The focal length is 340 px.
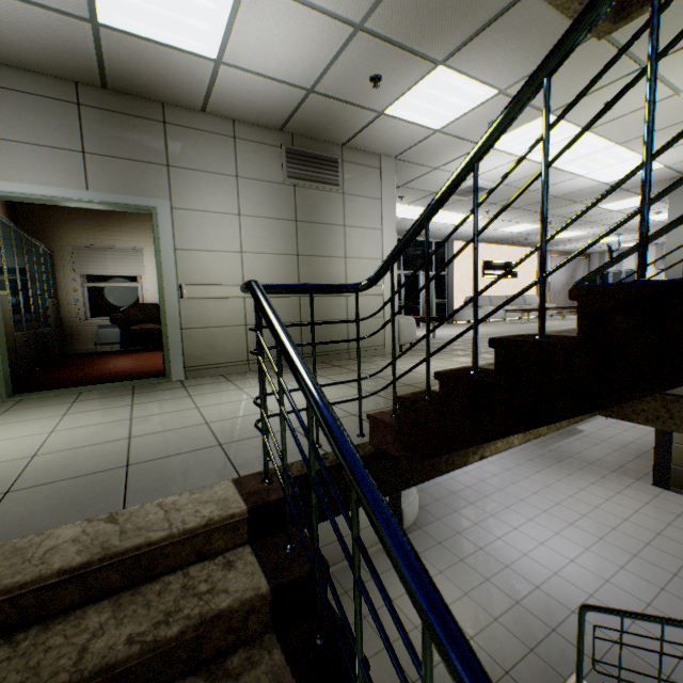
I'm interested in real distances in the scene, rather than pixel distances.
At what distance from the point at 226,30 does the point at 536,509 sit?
29.7 ft

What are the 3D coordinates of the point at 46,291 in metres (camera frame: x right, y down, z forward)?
(-5.55, -0.93, 6.42)

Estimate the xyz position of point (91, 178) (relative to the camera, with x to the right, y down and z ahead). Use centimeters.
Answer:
(-273, -178, 373)

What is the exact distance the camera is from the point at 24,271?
17.2ft

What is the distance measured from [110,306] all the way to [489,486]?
32.7 ft

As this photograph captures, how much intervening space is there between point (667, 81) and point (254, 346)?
592cm

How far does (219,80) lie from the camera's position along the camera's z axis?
3646 mm

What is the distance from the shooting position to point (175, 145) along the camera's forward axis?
411cm

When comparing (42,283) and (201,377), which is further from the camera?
(42,283)

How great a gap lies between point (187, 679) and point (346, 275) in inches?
192

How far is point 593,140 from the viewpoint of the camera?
17.5 ft

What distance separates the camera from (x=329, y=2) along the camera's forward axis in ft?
9.05

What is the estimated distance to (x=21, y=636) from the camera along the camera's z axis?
110 cm

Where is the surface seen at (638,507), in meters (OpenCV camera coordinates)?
(6.15, 3.44, 7.07)

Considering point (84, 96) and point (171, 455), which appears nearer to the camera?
point (171, 455)

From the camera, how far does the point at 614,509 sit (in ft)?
23.1

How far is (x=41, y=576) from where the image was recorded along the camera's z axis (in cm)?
112

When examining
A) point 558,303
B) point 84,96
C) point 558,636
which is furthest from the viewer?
point 558,303

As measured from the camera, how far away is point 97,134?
12.2 ft

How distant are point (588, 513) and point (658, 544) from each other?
1090mm

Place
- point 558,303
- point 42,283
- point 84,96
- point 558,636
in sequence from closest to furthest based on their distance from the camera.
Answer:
point 84,96, point 558,636, point 42,283, point 558,303

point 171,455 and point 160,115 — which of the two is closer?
point 171,455

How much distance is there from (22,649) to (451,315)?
193 cm
